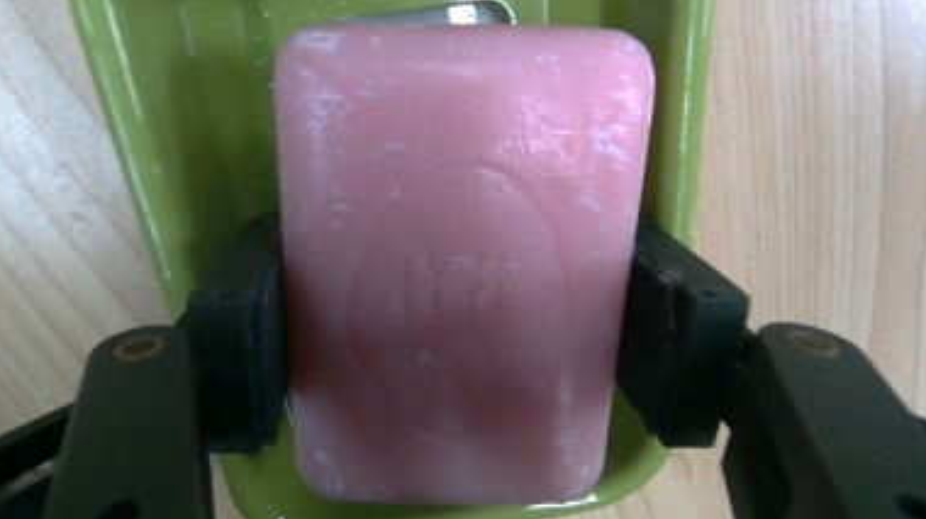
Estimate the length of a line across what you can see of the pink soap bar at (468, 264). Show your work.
Actual size: about 4.9 cm
Endpoints: (286, 262), (627, 267)
Size in pixels = sqrt((627 - 286)^2 + (267 - 262)^2) = 341 px
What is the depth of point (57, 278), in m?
0.123
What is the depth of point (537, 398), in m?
0.079
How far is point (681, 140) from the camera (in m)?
0.084
